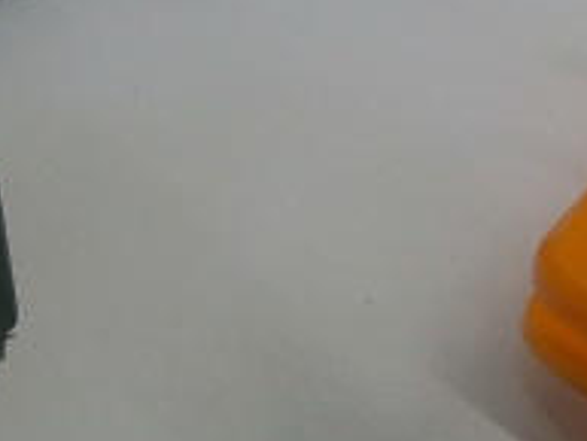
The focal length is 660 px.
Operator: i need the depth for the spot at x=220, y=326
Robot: about 8.2in
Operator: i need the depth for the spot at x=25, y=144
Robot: about 11.1in
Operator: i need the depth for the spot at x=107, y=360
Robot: about 8.0in
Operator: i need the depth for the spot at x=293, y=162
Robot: about 10.2in
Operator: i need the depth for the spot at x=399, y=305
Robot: about 8.2in
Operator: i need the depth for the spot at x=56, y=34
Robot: about 13.6in
